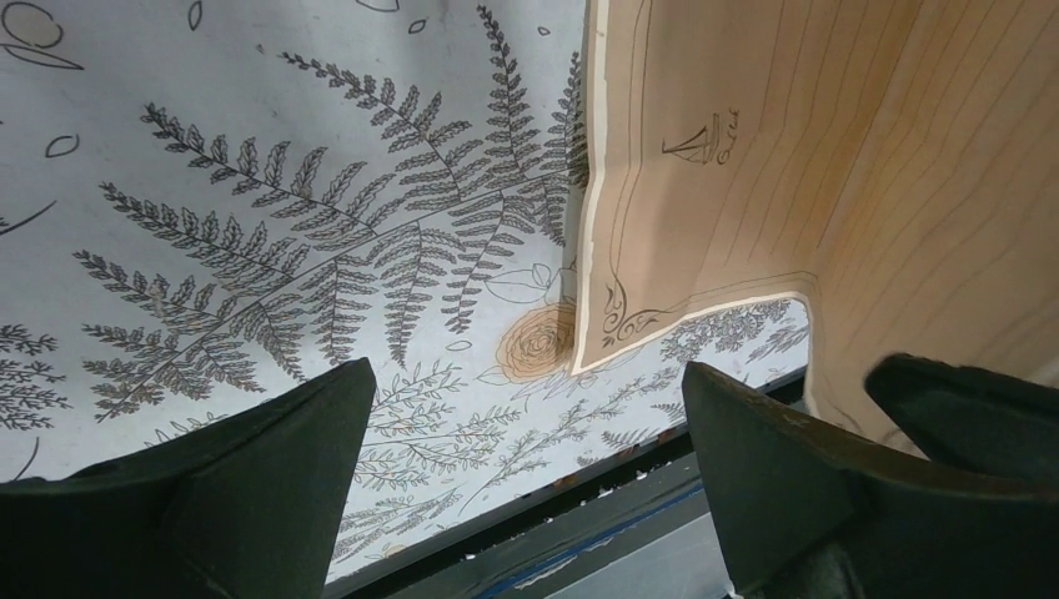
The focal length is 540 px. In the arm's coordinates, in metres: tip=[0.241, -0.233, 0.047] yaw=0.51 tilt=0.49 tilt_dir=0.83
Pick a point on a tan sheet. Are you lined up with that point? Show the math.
Tan sheet: at (826, 131)
Where the gripper would land: (473, 294)
Gap right in the image ≈ 0.131 m
Gap up in the image ≈ 0.035 m
Image right, in the arm's axes = (cos(yaw), sin(yaw)) = (cos(0.51), sin(0.51)) = (0.873, 0.488)
Image up, in the arm's axes = (-sin(yaw), cos(yaw)) = (-0.488, 0.873)
Move = gap right * image right + gap up * image up = 0.131 * (0.873, 0.488) + 0.035 * (-0.488, 0.873) = (0.097, 0.094) m
New position = tip + move = (0.241, -0.233) + (0.097, 0.094) = (0.338, -0.139) m
Length of the move = sqrt(0.097^2 + 0.094^2) = 0.135 m
Lined up (within 0.02 m)? 0.135 >= 0.02, so no
